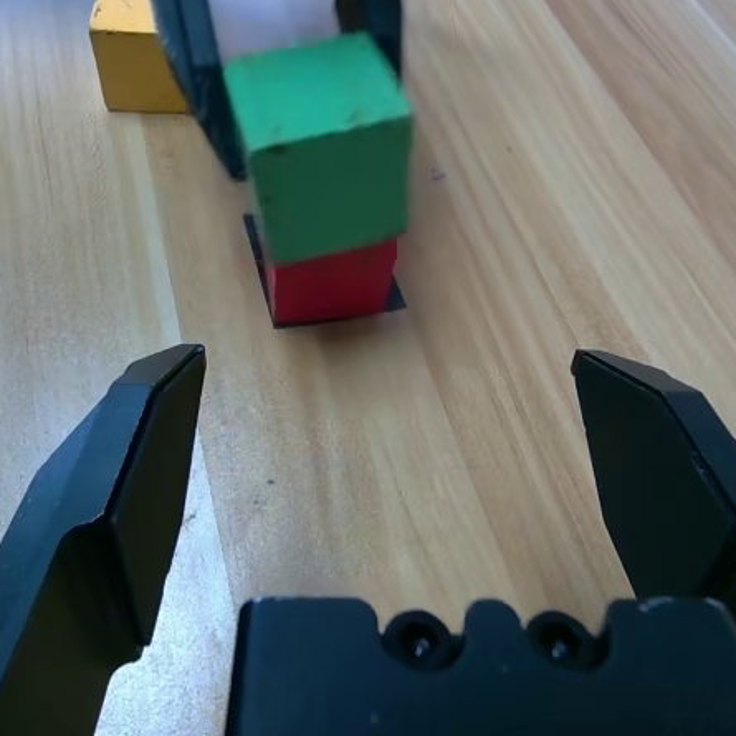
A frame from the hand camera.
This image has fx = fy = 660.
### To make the yellow block at x=136, y=75's bounding box enclose the green block at x=323, y=114 as well, do you extend it on the left or right side?
right

### Which way should the yellow block at x=136, y=75 slide to get farther from the centre of the photo, right or left?
left

### For the green block at x=323, y=114 and the yellow block at x=136, y=75 to be equally far from the camera by moving only the green block at x=323, y=114, should the green block at x=323, y=114 go toward the camera or away from the camera?
away from the camera

### Were the photo printed and hung upside down on a wall, which of the yellow block at x=136, y=75 or the red block at x=346, y=285 would be seen nearer the floor?
the yellow block

